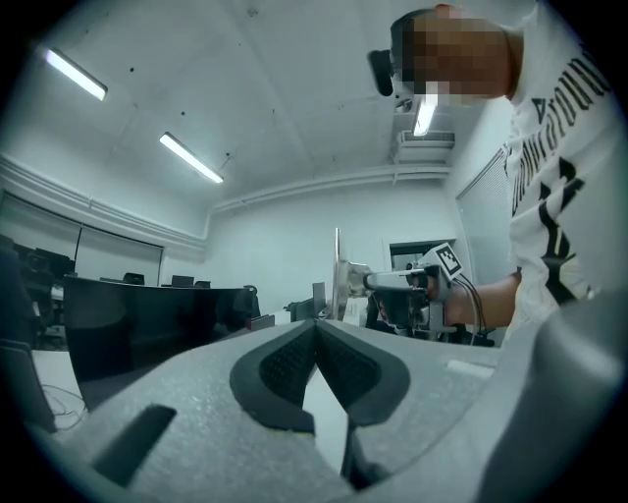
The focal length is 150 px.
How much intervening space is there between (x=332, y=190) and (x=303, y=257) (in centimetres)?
137.9

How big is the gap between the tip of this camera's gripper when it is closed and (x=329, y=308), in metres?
2.10

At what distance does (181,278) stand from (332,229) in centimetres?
332.4

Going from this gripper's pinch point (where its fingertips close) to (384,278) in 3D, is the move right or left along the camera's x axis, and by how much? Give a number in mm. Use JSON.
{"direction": "right", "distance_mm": 112}

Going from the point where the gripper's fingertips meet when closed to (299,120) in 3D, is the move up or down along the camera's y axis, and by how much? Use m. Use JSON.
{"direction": "up", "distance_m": 1.885}

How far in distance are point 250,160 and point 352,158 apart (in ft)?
6.40

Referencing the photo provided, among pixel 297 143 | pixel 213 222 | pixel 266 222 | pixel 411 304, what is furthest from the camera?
pixel 213 222

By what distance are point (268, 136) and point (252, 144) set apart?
34.1 cm

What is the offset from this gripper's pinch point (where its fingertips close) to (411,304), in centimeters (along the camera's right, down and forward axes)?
(17.4, 5.1, 13.1)

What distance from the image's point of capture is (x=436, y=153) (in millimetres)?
1744

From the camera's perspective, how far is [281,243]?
9.051ft

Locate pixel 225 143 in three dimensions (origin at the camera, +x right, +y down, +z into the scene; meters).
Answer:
(-1.526, -1.791, 2.003)

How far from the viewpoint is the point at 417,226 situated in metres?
2.13

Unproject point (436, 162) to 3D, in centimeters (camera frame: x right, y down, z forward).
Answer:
(209.9, -148.7, 192.6)

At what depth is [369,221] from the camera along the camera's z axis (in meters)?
2.38

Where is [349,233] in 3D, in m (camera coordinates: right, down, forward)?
(0.587, -0.255, 2.429)

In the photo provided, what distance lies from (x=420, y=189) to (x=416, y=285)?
2.88 m

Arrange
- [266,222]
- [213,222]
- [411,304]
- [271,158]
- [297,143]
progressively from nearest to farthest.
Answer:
[411,304] → [297,143] → [271,158] → [266,222] → [213,222]

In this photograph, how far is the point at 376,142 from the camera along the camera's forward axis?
2.13 metres

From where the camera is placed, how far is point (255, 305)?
6.607 feet

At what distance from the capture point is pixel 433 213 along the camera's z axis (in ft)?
6.87

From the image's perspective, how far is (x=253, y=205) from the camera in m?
3.17

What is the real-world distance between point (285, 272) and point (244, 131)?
247.1 cm

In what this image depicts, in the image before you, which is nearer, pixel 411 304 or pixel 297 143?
pixel 411 304

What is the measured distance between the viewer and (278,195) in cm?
266.9

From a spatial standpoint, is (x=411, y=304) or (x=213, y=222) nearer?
(x=411, y=304)
